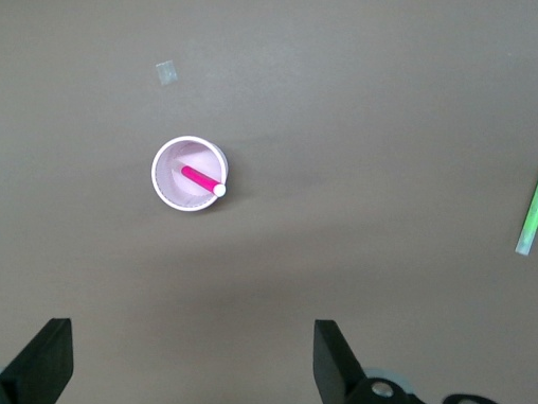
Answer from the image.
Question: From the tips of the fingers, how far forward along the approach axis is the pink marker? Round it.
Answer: 0.37m.

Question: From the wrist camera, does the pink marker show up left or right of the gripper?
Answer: Left.

